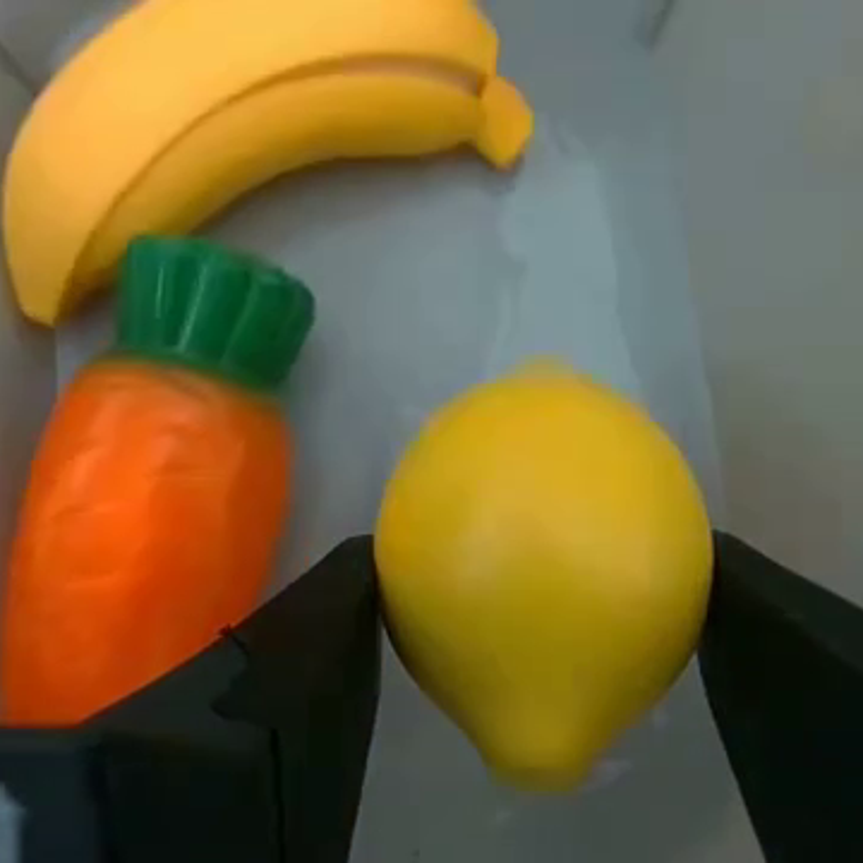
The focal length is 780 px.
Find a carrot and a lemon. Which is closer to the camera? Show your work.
Carrot: pixel (147, 528), depth: about 10.7 cm
Lemon: pixel (545, 569), depth: about 8.1 cm
Depths: 8.1 < 10.7
Closer to the camera: lemon
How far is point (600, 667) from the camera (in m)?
0.082
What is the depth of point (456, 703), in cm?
8.5
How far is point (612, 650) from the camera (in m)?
0.082
